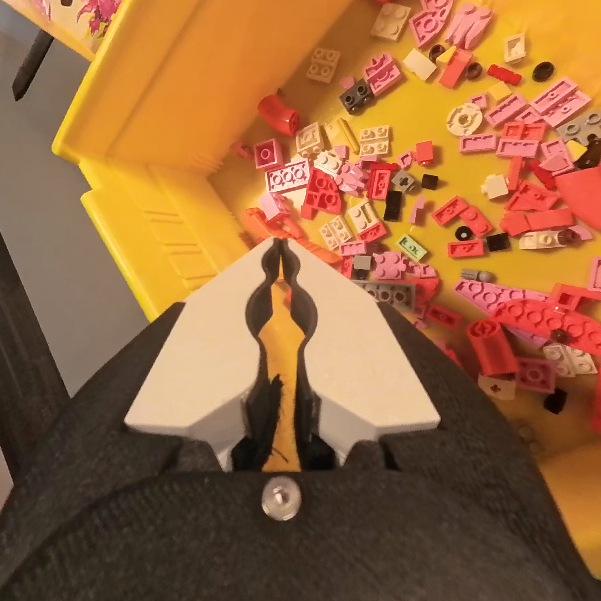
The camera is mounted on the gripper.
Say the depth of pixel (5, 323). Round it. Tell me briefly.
It's about 180 cm away.
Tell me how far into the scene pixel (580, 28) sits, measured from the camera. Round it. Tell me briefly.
13 cm.
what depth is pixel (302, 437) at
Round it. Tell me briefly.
Roughly 17 cm.
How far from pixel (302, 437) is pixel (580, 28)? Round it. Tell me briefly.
approx 21 cm
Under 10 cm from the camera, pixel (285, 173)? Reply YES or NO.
NO.
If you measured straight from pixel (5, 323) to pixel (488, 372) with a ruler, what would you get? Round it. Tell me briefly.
Best guess: 242 cm.
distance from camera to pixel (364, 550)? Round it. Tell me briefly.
Around 5 cm.
